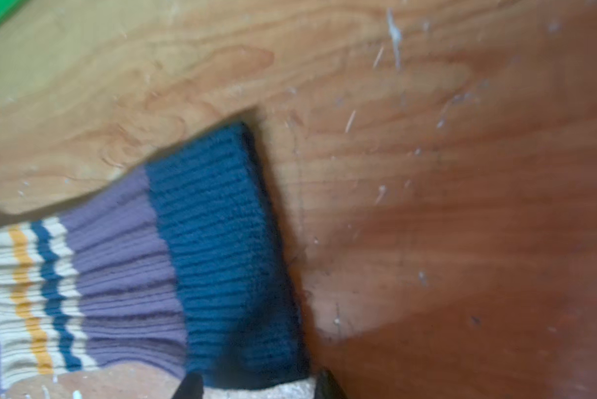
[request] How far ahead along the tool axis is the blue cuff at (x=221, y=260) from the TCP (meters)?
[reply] 0.025 m
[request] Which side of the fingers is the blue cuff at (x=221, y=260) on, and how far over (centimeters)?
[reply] Left by 1.3 cm
